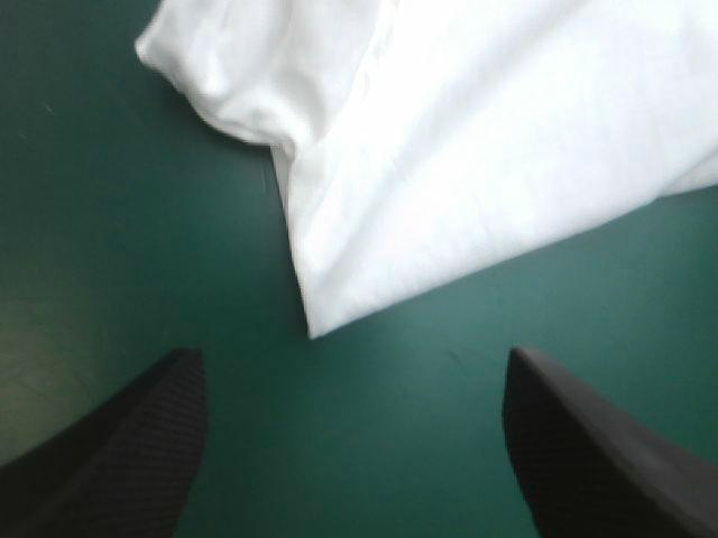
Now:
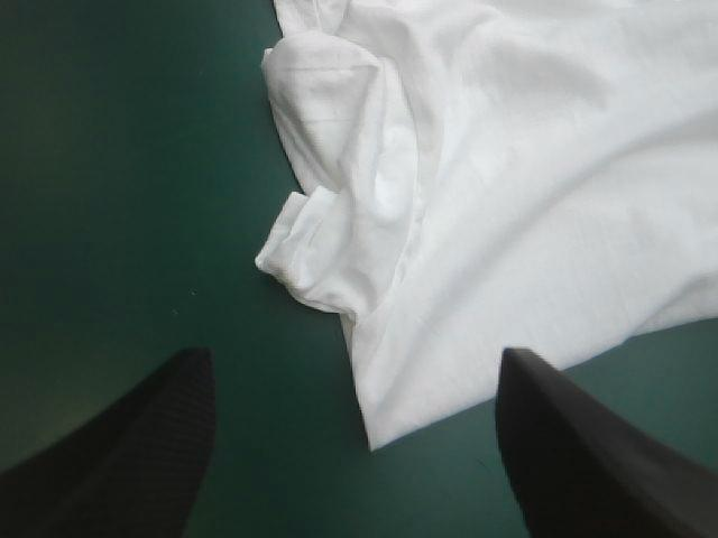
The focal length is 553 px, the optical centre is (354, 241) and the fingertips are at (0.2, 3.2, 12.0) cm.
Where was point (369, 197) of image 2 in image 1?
out of view
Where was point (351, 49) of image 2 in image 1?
out of view
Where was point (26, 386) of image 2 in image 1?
out of view
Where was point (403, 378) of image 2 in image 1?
[359, 240]
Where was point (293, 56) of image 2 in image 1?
out of view
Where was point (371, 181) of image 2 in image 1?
out of view
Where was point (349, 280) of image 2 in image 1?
[285, 91]
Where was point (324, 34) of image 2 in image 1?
out of view
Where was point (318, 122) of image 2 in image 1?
out of view
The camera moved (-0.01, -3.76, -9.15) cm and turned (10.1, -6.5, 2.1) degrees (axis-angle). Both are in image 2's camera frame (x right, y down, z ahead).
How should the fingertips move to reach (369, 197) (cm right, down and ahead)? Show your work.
In image 1: out of view, so can't triangulate
Estimated depth ~ 28.7 cm
Right of the camera = (x - centre x) * depth / focal length = (369 - 354) * 28.7 / 553 = 0.8 cm
Down from the camera = (y - centre y) * depth / focal length = (197 - 241) * 28.7 / 553 = -2.3 cm
From the fingertips = (right, down, depth) - fingertips = (0.8, -2.3, 28.7) - (0.2, 3.2, 12.0) = (0.6, -5.5, 16.7) cm
Between the fingers? no
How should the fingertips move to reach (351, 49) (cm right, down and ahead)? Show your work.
In image 1: out of view, so can't triangulate
Estimated depth ~ 31.0 cm
Right of the camera = (x - centre x) * depth / focal length = (351 - 354) * 31.0 / 553 = -0.2 cm
Down from the camera = (y - centre y) * depth / focal length = (49 - 241) * 31.0 / 553 = -10.8 cm
From the fingertips = (right, down, depth) - fingertips = (-0.2, -10.8, 31.0) - (0.2, 3.2, 12.0) = (-0.4, -14.0, 19.0) cm
Between the fingers? no
